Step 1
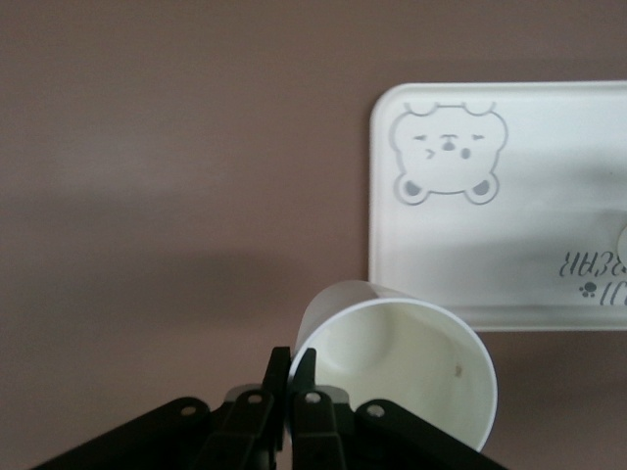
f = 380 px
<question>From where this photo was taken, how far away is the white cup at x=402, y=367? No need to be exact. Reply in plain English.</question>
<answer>The z-distance from the camera to the white cup at x=402, y=367 is 21 centimetres.</answer>
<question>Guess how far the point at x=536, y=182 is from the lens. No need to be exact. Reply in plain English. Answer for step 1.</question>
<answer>The point at x=536, y=182 is at a depth of 34 centimetres.</answer>
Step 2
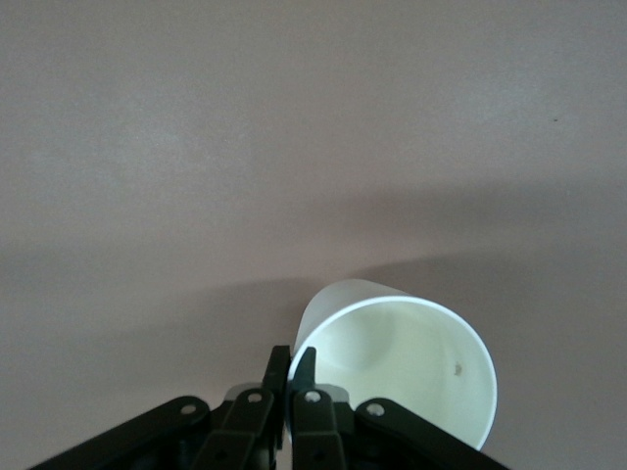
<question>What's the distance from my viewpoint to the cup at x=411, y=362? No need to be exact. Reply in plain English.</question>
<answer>The range from the camera to the cup at x=411, y=362 is 21 centimetres.</answer>
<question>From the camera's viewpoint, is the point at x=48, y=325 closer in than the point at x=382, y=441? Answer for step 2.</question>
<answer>No.</answer>
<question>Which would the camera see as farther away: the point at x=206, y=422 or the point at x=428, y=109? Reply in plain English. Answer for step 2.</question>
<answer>Of the point at x=206, y=422 and the point at x=428, y=109, the one farther from the camera is the point at x=428, y=109.</answer>
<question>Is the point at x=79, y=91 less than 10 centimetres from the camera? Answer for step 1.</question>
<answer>No.</answer>
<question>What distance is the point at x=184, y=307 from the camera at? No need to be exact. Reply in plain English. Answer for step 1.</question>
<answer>The point at x=184, y=307 is at a depth of 37 centimetres.</answer>
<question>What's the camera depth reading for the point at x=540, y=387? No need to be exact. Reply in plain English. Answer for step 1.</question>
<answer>The point at x=540, y=387 appears at a camera distance of 37 centimetres.</answer>
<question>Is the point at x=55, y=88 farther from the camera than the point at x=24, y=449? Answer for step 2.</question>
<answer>No.</answer>
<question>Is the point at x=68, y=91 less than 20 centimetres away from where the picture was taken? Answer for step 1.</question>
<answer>No.</answer>
